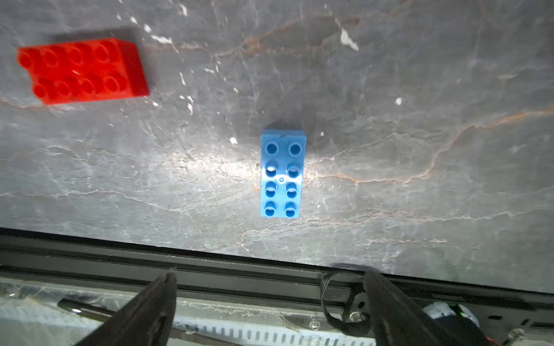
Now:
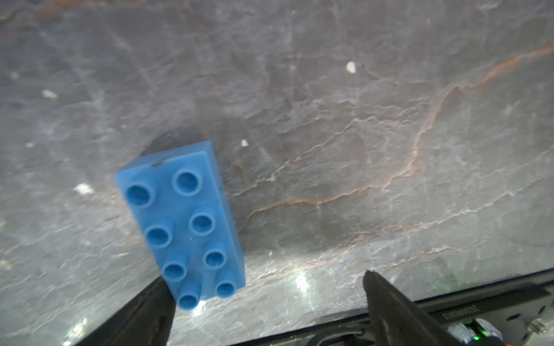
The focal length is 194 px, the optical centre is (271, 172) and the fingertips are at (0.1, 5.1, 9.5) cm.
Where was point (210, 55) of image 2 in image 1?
[317, 82]
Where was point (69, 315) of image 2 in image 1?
[201, 208]
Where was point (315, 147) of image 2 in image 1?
[364, 145]
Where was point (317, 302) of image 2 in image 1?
[339, 250]
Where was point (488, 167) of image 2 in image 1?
[491, 188]
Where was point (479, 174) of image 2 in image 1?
[482, 192]
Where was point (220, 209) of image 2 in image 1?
[302, 169]
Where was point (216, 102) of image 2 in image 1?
[313, 108]
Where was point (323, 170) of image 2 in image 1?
[365, 161]
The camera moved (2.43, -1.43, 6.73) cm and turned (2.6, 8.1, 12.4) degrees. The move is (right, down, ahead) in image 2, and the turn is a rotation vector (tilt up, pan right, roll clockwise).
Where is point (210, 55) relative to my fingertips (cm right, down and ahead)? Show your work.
In image 1: (317, 82)
Lens distortion: small
With the camera's turn undone = (317, 82) rotated by (-2.6, -8.1, -12.4) degrees = (270, 89)
Shift in x = 270 - 210 = 60 px
Pixels from centre = 270 - 271 = -1 px
Depth = (focal length * move right - pixels from centre * move ahead) / shift = (194 * 2.43 - (-1) * 6.73) / 60 = (471.42 - (-6.73)) / 60 = 478.15 / 60 = 8.0 cm
Right of the camera ~ -2.5 cm
Down from the camera ~ -4.5 cm
From the fingertips = (right, down, depth) - fingertips = (-2.5, -4.5, 8.0) - (0.1, 5.1, 9.5) = (-2.6, -9.6, -1.5) cm
Would closing now pinch that exact spot? no
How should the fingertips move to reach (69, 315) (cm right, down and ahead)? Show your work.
In image 1: (201, 208)
Lens distortion: small
With the camera's turn undone = (201, 208) rotated by (-2.6, -8.1, -12.4) degrees = (179, 238)
Shift in x = 179 - 69 = 110 px
Pixels from centre = 179 - 271 = -92 px
Depth = (focal length * move right - pixels from centre * move ahead) / shift = (194 * 2.43 - (-92) * 6.73) / 110 = (471.42 - (-619.16)) / 110 = 1090.58 / 110 = 9.9 cm
Right of the camera ~ -10.3 cm
Down from the camera ~ 6.8 cm
From the fingertips = (right, down, depth) - fingertips = (-10.3, 6.8, 9.9) - (0.1, 5.1, 9.5) = (-10.4, 1.7, 0.4) cm
Would closing now pinch that exact spot? no
